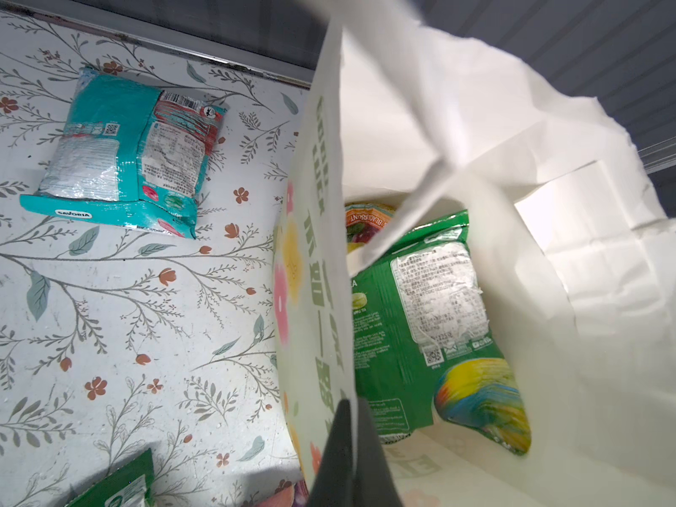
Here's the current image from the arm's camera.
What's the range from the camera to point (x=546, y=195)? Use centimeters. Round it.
Approximately 14cm
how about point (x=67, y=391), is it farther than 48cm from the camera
No
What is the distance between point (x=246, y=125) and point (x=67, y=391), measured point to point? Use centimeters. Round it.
Approximately 29cm
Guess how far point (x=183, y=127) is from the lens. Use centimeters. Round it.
Approximately 29cm
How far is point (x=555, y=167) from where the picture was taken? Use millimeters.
Approximately 133mm
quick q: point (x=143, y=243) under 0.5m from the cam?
Yes
